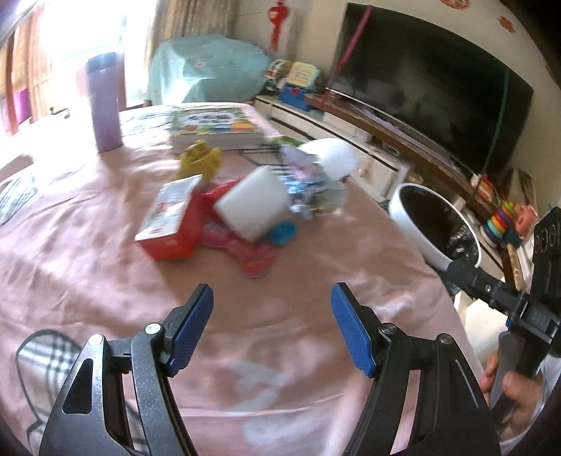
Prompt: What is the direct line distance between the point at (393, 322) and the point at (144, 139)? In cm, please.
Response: The distance is about 48.0 cm.

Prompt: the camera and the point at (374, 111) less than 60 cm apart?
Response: no

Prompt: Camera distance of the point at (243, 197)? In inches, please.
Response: 6.1 in.

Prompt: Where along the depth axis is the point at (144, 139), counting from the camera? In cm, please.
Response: Looks like 34.3 cm.

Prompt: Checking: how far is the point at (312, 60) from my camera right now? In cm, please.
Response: The point at (312, 60) sits about 130.3 cm away.

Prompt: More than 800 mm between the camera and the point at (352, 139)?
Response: yes

